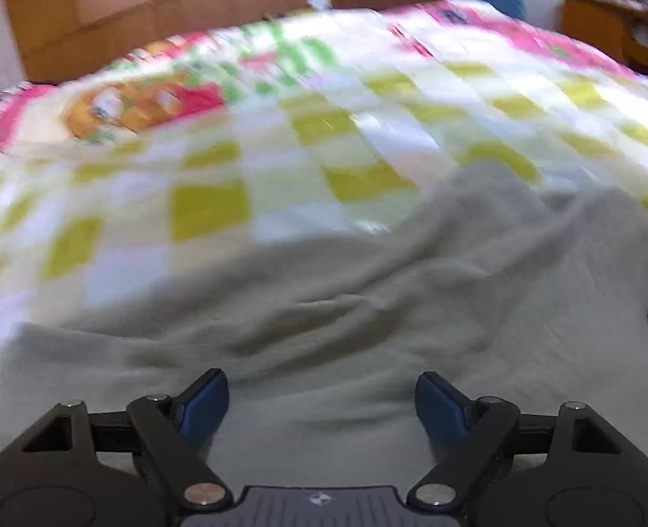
1. what is the distance from camera to point (x=369, y=0) minus the distance to point (x=481, y=284)
(A) 143 inches
(B) 86 inches
B
2. Tell me how far into the scene the checkered bedspread near (x=210, y=204) sits, measured from the camera.
(A) 6 inches
(B) 10 inches
(C) 19 inches
(D) 34 inches
B
3. Quick one: depth of point (x=192, y=409)?
(A) 4 inches
(B) 9 inches
(C) 6 inches
A
4. Point (x=630, y=168): more than 4 inches from the lens or not?
(A) Yes
(B) No
A
5. Point (x=360, y=368) or point (x=134, y=278), farther from camera?
(A) point (x=134, y=278)
(B) point (x=360, y=368)
A
6. What depth does the camera see point (x=151, y=14) at?
(A) 65 inches
(B) 138 inches
(C) 15 inches
(D) 31 inches
A
7. Please estimate how far the checkered bedspread near (x=210, y=204) lies from point (x=481, y=284).
(A) 13 inches
(B) 4 inches
(C) 23 inches
(D) 7 inches
D
